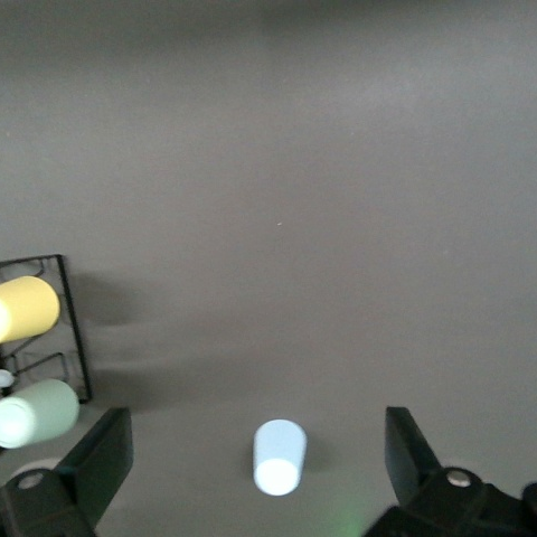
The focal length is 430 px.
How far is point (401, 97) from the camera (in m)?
0.54
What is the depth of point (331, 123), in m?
0.55
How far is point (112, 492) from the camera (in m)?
0.13
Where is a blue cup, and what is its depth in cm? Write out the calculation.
Pixel: (280, 457)
Edges: (280, 420), (280, 496)
Apparent size = 496 - 420 = 76 px
True size ~ 10.4 cm
Distance = focal length * true size / apparent size = 430 * 10.4 / 76 = 58.8 cm
